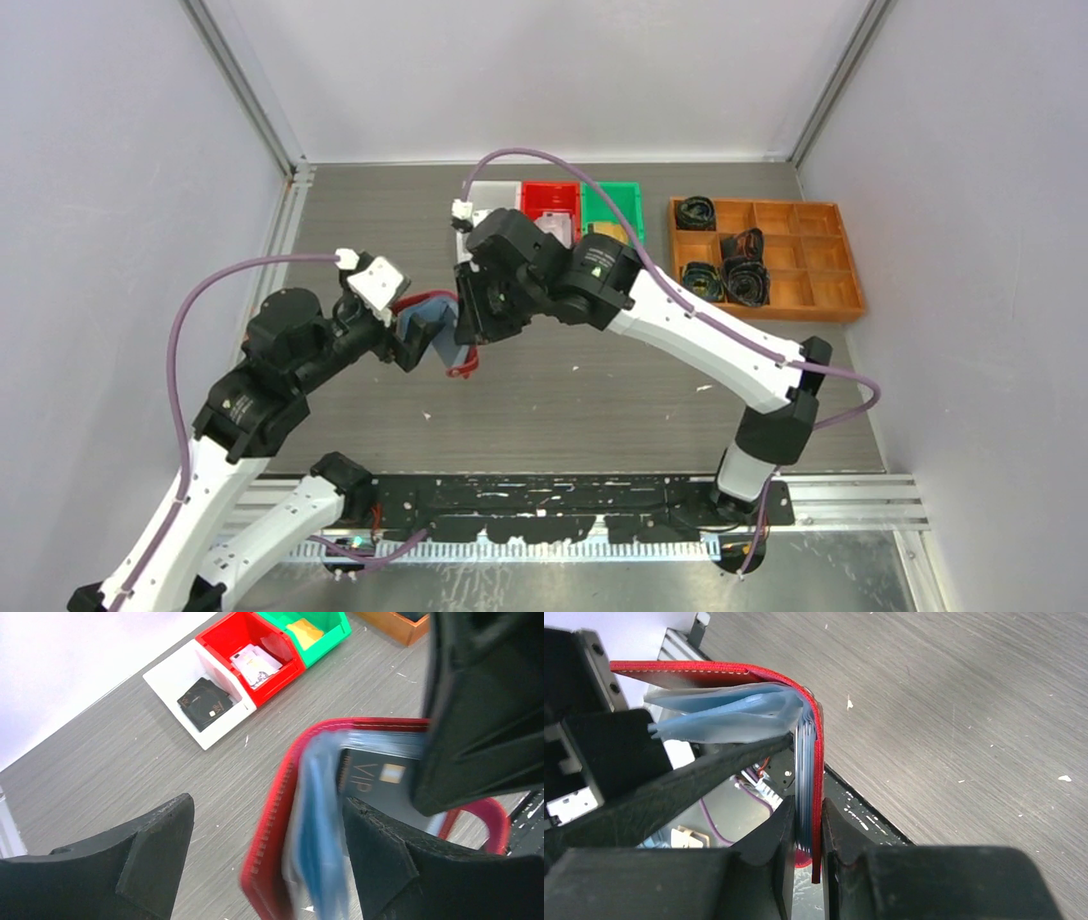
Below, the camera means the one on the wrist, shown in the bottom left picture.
To grasp the black card near [205, 705], the jaws have to slide left.
The remaining forward travel before the fingers are even with the black card near [205, 705] is 35cm.
